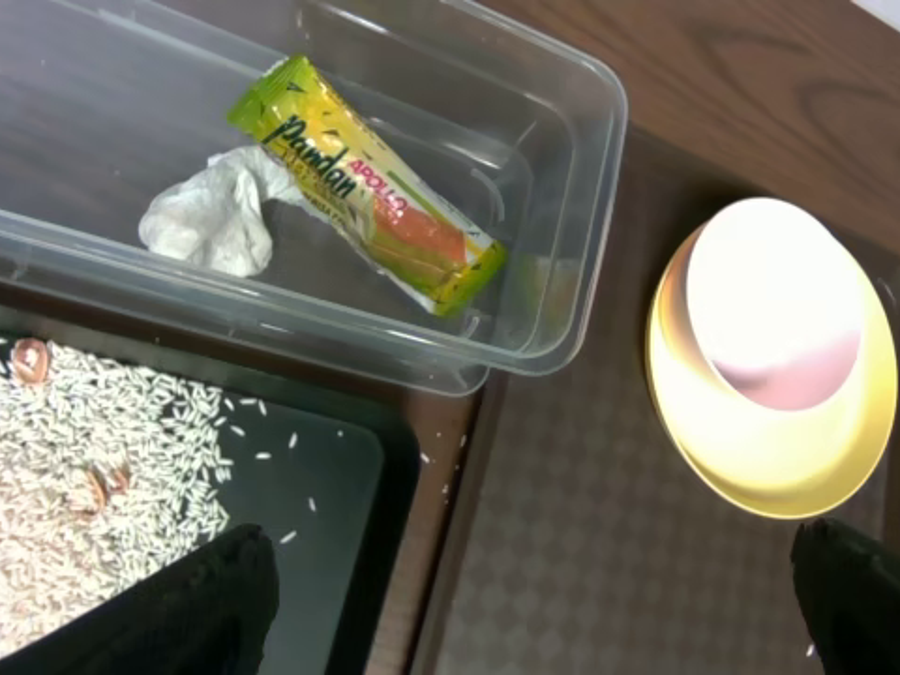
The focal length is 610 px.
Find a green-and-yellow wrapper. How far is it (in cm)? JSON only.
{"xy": [441, 259], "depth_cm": 30.2}
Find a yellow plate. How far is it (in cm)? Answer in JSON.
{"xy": [786, 460], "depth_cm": 37.3}
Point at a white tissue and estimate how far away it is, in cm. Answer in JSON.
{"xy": [203, 227], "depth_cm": 24.7}
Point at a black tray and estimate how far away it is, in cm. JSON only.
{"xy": [349, 467], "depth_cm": 28.7}
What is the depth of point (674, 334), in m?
0.33
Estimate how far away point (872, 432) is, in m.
0.38
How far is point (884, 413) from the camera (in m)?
0.39
